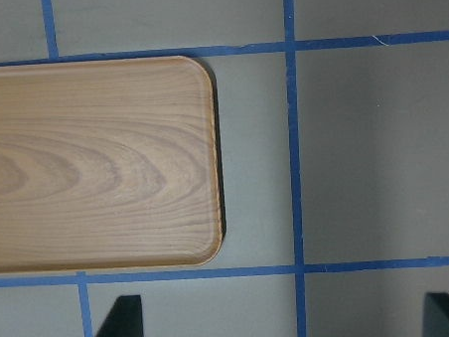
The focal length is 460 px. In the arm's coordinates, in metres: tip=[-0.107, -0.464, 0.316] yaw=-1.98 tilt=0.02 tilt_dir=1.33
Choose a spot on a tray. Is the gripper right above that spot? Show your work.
Tray: pixel (76, 165)
Spot straight below the gripper: (264, 157)
Offset right in the picture ~ -0.200 m
Offset up in the picture ~ -0.005 m
Picture right, in the arm's axes = (cos(yaw), sin(yaw)) = (cos(-1.98), sin(-1.98)) = (-0.398, -0.917)
Picture up, in the arm's axes = (-sin(yaw), cos(yaw)) = (0.917, -0.398)
Move = offset right * picture right + offset up * picture up = -0.200 * (-0.398, -0.917) + (-0.005) * (0.917, -0.398) = (0.075, 0.185) m
Goal = tip + move = (-0.107, -0.464) + (0.075, 0.185) = (-0.032, -0.279) m
Length of the move = sqrt(0.075**2 + 0.185**2) = 0.200 m
Lined up (within 0.02 m)? 0.200 >= 0.02, so no
